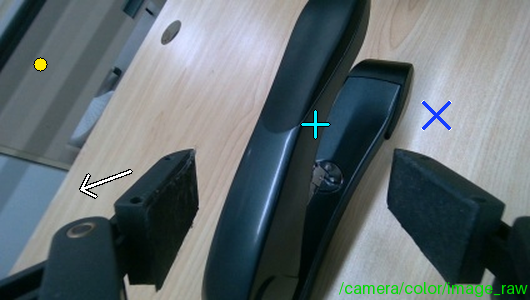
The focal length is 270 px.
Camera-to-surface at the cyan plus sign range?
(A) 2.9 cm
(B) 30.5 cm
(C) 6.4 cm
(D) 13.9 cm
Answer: D
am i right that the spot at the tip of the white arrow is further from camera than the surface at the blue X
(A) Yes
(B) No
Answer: A
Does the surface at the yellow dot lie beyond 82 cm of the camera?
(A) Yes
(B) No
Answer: A
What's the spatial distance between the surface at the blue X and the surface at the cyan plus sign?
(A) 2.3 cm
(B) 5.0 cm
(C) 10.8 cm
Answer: C
